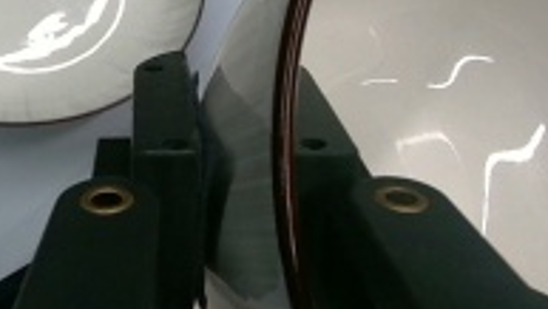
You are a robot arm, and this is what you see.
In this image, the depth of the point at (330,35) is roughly 0.16 metres.
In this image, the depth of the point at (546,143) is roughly 0.18 metres.
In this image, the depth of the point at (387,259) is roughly 0.07 metres.
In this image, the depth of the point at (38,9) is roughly 0.29 metres.
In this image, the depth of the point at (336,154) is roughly 0.08 metres.
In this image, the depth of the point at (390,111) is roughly 0.17 metres.
